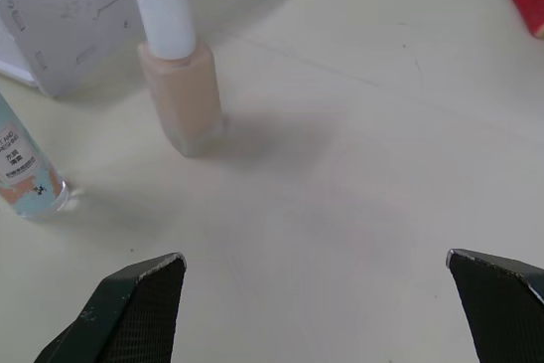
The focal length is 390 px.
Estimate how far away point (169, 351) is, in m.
0.086
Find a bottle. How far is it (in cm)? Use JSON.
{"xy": [178, 62], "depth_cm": 20.2}
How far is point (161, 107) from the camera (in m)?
0.225
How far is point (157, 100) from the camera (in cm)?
22.3
